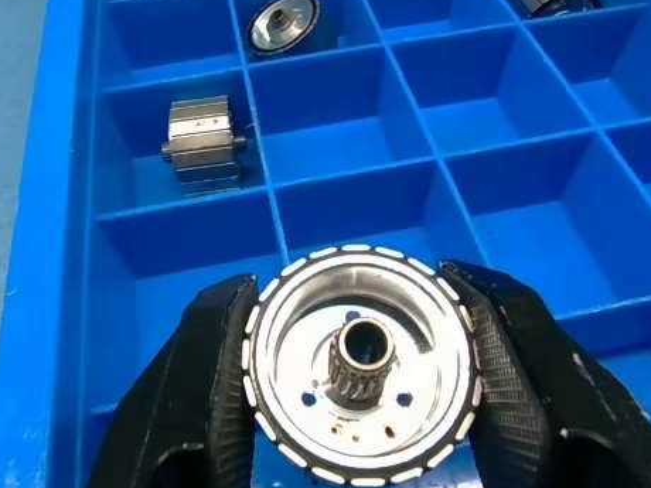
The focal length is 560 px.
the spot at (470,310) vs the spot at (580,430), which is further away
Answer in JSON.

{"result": "spot at (470,310)"}

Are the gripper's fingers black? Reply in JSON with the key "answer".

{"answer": "yes"}

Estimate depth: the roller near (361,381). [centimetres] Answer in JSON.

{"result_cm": 8.4}

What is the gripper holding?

A round metal part with a toothed hub

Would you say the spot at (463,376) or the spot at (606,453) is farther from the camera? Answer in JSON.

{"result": "spot at (463,376)"}

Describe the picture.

A gripper holds a round metal part above a blue tray divided into compartments, a few of which contain other metal parts.

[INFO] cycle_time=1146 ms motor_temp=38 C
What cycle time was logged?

1146 ms

